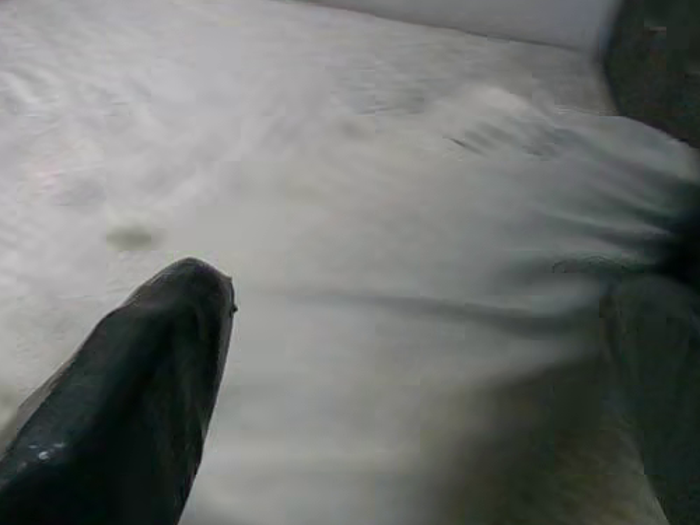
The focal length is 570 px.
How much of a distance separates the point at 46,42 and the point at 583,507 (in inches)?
44.33

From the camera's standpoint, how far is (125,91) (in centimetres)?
91.5

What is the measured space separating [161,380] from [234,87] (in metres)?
0.96

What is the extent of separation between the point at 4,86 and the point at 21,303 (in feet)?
1.75

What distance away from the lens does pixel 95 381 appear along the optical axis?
0.210ft

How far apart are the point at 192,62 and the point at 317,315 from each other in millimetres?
868

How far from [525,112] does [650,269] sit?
0.18 meters

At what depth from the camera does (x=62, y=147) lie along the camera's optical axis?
75.6 cm

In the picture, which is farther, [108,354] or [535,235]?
[535,235]

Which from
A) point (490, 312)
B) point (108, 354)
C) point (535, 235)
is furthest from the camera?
point (535, 235)

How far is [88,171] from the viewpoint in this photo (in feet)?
2.34

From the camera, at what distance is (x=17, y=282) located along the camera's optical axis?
54.3 centimetres

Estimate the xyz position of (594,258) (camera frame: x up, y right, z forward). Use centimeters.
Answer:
(0.3, 18.0, 41.0)

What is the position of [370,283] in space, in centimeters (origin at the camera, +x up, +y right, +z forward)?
(-1.2, 1.2, 33.4)

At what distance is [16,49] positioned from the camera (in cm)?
101.8

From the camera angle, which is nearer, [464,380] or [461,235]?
[464,380]

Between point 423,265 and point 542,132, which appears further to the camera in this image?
point 542,132

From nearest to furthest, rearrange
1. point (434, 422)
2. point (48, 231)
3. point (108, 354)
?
point (108, 354) < point (434, 422) < point (48, 231)

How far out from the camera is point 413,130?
0.50 m

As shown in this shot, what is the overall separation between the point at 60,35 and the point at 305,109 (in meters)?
0.54

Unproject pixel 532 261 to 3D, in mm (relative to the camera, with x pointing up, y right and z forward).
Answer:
(1, 123, 377)

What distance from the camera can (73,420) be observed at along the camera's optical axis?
5.9 centimetres

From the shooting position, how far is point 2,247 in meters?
0.58
